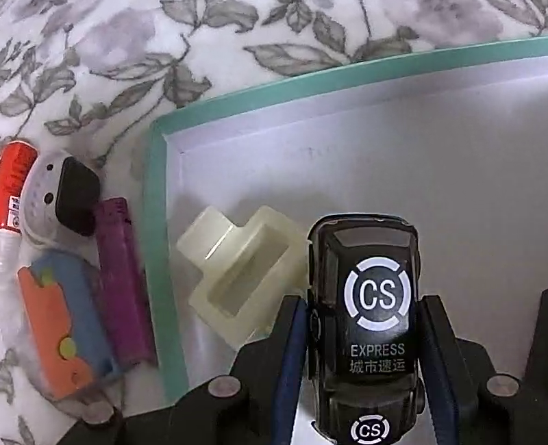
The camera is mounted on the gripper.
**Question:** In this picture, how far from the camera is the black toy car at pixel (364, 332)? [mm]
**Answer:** 99mm.

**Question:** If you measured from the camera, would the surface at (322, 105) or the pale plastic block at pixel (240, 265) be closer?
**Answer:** The pale plastic block at pixel (240, 265).

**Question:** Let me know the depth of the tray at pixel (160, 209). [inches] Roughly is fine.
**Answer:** 7in.

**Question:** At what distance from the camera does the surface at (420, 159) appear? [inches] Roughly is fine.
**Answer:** 7in.

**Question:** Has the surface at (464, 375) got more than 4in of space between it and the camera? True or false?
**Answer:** False.

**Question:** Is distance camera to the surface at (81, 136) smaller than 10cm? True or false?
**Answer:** False.

